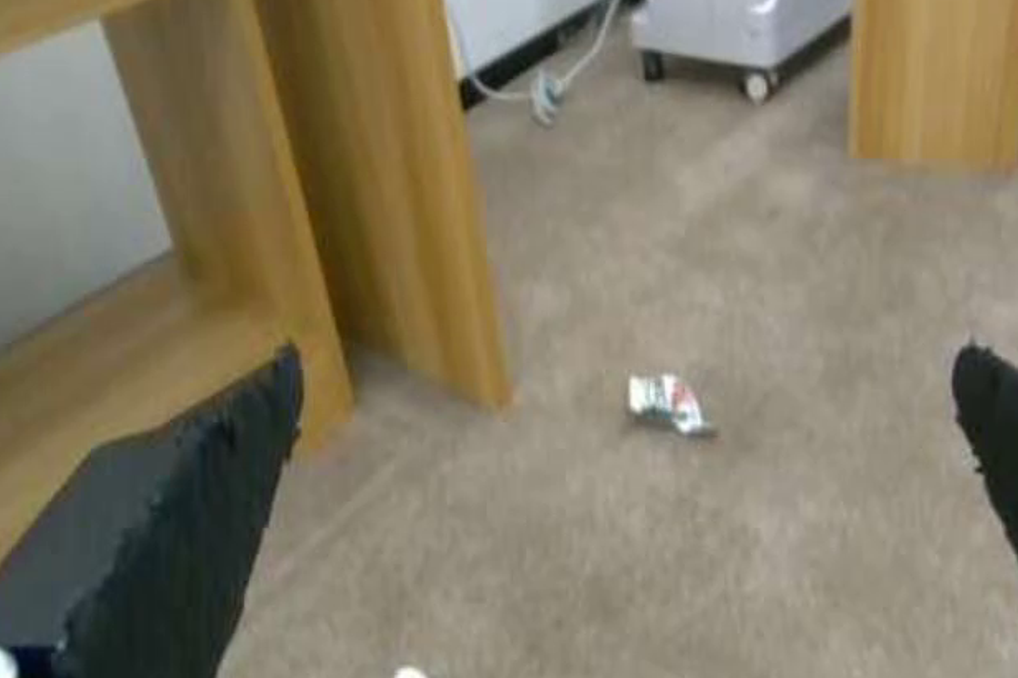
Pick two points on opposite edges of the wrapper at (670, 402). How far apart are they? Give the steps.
Physical size: about 7.8 cm
Endpoints: (628, 389), (703, 412)
Size in pixels = sqrt((703 - 628)^2 + (412 - 389)^2) = 78 px
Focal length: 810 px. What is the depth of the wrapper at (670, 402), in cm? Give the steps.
Distance = focal length * physical size / size in pixels = 810 * 7.8 / 78 = 81.0 cm
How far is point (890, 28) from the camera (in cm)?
106.4
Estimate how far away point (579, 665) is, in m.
0.62
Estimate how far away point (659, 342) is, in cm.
92.0
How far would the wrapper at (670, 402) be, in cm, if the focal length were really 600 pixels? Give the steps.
Distance = focal length * physical size / size in pixels = 600 * 7.8 / 78 = 60.0 cm
